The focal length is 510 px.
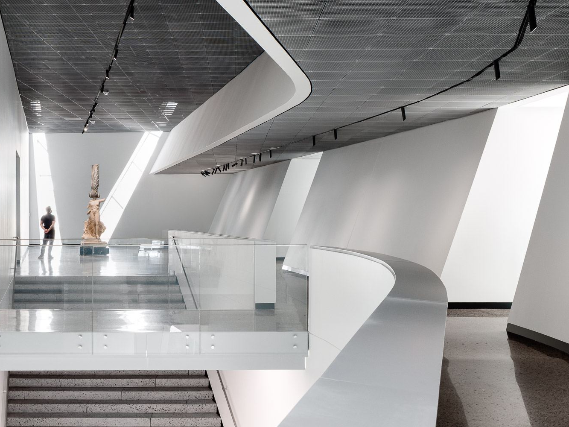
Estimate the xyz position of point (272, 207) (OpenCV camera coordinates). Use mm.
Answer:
(-366, -190, 15799)

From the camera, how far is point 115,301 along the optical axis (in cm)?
732

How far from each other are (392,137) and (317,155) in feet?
15.1

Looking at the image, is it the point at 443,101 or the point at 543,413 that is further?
the point at 443,101

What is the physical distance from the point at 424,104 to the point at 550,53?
249 cm

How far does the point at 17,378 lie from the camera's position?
37.2 ft

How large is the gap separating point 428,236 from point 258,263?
3.07 m

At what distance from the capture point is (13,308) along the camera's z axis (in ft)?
22.7

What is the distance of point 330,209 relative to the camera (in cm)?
1265

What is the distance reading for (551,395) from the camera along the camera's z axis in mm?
3532

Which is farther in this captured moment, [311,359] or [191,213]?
[191,213]

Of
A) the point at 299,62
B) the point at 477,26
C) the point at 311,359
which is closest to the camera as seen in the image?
the point at 477,26

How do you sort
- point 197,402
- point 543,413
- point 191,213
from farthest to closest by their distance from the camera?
1. point 191,213
2. point 197,402
3. point 543,413

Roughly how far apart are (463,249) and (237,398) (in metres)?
4.79

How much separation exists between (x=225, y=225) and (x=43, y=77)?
9.32 meters

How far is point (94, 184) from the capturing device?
15.2m

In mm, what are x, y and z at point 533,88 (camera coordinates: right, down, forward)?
(3155, -1580, 6438)

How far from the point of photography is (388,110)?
790cm

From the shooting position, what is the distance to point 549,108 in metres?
7.58

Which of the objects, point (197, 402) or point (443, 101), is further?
point (197, 402)

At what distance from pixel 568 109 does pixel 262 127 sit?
496 cm

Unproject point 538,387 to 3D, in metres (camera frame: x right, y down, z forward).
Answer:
(1.87, 1.28, 3.75)

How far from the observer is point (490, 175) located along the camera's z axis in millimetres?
7666
